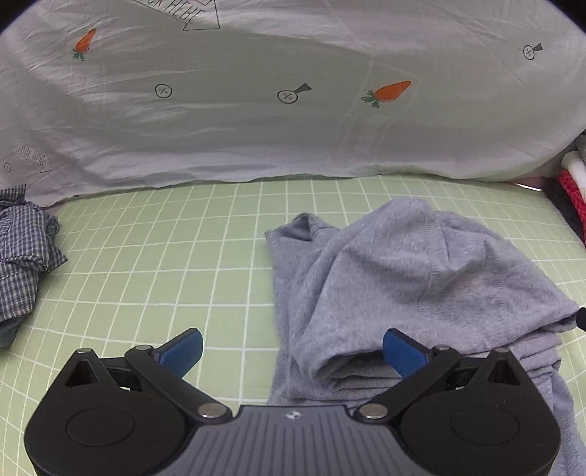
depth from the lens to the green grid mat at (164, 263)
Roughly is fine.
approx. 12 inches
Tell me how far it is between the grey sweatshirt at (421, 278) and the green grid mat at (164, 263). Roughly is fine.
approx. 11 inches
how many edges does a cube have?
12 edges
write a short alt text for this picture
a crumpled grey garment lies on a pale green surface with grid lines, in front of a white sheet printed with carrots.
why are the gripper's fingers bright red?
they aren't red, the gripper's fingers are black with blue parts.
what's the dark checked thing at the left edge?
a piece of checked fabric
